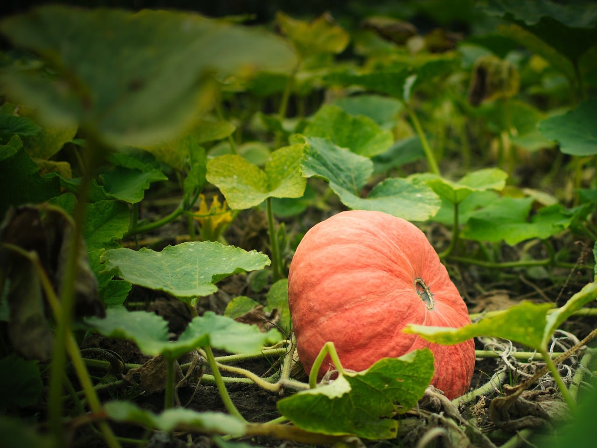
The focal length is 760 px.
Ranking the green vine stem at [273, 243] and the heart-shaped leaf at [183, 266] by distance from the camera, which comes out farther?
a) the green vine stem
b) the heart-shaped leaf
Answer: a) the green vine stem
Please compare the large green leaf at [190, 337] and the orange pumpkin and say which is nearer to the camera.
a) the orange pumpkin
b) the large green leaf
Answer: b) the large green leaf
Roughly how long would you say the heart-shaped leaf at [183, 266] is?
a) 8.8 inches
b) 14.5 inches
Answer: a) 8.8 inches
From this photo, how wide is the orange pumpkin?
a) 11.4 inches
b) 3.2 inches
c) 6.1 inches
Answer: a) 11.4 inches
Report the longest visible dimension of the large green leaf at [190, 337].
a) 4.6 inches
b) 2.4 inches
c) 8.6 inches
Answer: c) 8.6 inches
